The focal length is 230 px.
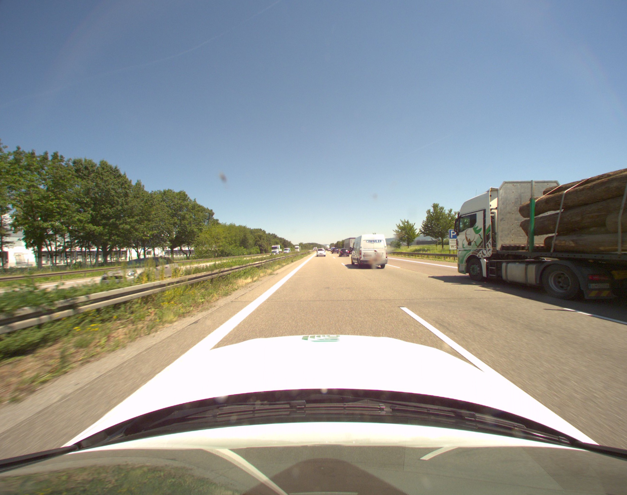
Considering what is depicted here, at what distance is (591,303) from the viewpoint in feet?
19.0

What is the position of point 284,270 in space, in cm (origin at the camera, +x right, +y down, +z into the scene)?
(-223, 165, 1581)

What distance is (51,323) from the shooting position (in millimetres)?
3777

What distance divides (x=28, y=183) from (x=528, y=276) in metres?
48.4

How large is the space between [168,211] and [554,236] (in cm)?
6569

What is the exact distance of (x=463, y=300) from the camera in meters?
6.44

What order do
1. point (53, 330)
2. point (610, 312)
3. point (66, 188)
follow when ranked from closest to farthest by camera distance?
point (53, 330)
point (610, 312)
point (66, 188)

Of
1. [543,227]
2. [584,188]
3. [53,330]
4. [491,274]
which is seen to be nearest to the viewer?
[53,330]

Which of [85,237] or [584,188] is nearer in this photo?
[584,188]

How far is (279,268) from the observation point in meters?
17.7

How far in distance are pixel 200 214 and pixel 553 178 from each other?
2861 inches

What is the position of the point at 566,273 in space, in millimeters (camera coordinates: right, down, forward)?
(6870, 760, 6487)

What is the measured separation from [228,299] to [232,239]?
243ft

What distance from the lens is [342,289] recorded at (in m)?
8.46

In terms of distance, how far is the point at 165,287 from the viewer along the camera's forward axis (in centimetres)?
647

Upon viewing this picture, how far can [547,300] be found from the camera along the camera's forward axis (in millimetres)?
6212

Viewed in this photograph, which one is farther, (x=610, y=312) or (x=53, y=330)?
(x=610, y=312)

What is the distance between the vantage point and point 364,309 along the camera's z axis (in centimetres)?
553

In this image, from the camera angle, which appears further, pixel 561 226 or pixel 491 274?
pixel 491 274

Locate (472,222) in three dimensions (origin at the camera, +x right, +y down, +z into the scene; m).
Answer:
(6.89, -1.02, 10.47)

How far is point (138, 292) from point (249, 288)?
4.10m

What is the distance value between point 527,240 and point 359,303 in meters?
6.51

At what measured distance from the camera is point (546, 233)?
26.2ft
